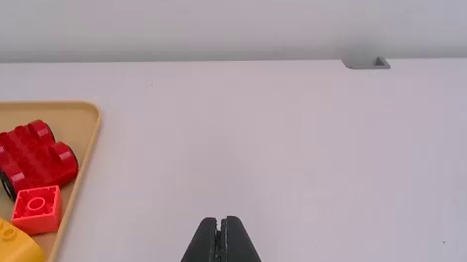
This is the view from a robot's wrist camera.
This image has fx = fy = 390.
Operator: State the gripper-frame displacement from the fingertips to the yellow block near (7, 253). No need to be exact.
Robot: Left by 0.15m, down by 0.15m, forward by 0.13m.
